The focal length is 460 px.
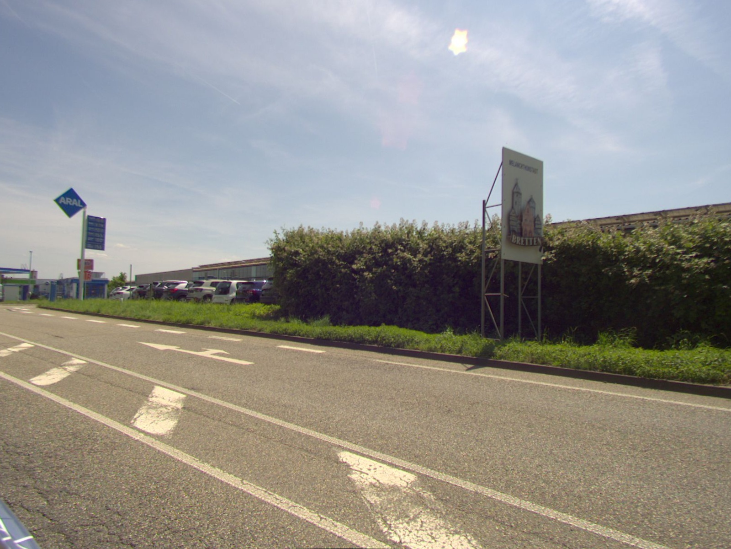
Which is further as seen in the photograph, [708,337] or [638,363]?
[708,337]

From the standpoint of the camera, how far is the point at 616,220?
23.5 meters

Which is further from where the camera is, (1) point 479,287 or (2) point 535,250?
(1) point 479,287

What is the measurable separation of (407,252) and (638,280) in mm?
5674

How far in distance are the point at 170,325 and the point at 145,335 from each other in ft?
6.26

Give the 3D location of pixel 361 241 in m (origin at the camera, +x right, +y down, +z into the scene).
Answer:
(-0.14, -1.00, 14.19)

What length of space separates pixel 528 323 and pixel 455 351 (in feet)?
14.1

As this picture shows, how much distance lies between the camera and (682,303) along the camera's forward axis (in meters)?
8.42

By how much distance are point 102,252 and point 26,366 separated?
1076 inches

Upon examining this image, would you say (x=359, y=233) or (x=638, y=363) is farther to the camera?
(x=359, y=233)

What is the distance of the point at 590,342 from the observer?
1055cm

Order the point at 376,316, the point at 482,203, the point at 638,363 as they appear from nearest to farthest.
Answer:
the point at 638,363 → the point at 482,203 → the point at 376,316

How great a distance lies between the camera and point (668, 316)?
9662 mm

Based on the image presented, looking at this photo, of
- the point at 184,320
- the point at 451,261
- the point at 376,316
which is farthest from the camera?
the point at 184,320

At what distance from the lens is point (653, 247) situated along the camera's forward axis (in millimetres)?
9577

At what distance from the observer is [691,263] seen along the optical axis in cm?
840

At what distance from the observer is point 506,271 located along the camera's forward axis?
10.8 metres

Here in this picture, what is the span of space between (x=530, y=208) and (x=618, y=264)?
7.12ft

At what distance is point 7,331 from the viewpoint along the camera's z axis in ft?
49.6

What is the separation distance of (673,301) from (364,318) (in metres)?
7.23

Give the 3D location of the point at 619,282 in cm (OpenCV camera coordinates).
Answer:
(530, 15, 974)

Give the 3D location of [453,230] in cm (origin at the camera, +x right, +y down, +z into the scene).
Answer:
(248, -121, 1298)

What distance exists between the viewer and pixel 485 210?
9.94 m
